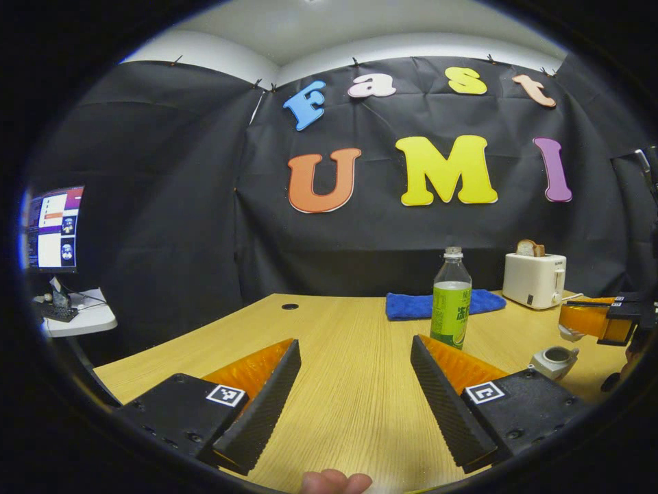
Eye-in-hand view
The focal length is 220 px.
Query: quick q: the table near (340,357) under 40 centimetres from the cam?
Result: Yep
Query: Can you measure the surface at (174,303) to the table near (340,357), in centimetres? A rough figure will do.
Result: It comes to 65 centimetres.
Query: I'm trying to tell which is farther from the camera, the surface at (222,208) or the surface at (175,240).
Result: The more distant is the surface at (222,208).
